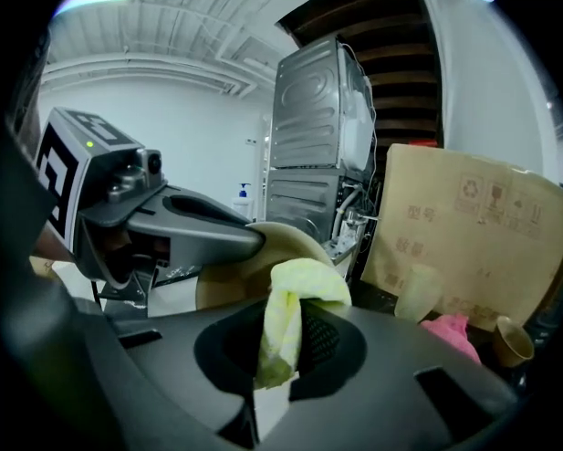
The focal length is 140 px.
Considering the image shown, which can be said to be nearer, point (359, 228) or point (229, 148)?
point (359, 228)

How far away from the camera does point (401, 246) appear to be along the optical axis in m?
0.24

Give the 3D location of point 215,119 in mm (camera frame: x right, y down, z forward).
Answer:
(-971, -1564, 1612)

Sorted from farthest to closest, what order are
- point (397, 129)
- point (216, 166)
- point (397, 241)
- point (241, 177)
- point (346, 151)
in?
point (241, 177) > point (216, 166) > point (397, 129) > point (346, 151) > point (397, 241)

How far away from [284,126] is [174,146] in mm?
1658

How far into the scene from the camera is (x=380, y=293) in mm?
252

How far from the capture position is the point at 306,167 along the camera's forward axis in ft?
2.16

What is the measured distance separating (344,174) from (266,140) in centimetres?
223.1

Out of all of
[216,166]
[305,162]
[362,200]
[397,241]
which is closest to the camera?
[397,241]

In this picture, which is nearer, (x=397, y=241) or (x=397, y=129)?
(x=397, y=241)

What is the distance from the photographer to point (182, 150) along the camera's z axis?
1.48 meters

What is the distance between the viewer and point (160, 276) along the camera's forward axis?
9.41 inches

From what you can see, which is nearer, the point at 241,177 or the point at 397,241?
the point at 397,241

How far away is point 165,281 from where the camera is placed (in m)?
0.24

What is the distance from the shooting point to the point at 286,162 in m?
0.73

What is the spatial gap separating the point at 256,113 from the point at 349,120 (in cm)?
219.3

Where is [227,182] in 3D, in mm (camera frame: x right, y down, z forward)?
(-853, -686, 2045)

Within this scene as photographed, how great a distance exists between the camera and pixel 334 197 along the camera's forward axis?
1.893 feet

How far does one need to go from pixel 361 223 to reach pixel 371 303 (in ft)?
0.55

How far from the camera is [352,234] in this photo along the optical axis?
254 mm

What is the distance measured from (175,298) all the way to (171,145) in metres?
2.06

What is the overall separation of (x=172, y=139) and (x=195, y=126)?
1.222 ft

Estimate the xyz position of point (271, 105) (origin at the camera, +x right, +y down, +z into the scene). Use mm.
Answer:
(-191, -2226, 2065)
